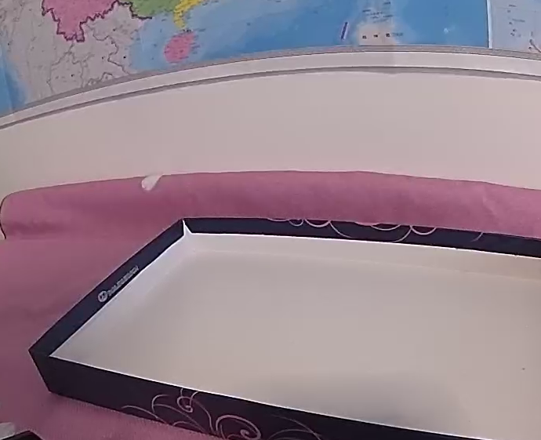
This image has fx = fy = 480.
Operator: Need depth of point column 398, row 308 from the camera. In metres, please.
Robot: ~0.286 metres.
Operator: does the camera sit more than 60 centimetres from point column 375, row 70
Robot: No.
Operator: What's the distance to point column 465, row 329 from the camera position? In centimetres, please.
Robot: ~25.9 centimetres.
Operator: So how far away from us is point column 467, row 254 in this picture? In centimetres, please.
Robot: ~31.3 centimetres.
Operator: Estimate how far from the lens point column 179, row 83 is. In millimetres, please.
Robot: ~464 millimetres.
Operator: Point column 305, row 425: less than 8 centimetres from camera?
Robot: No.
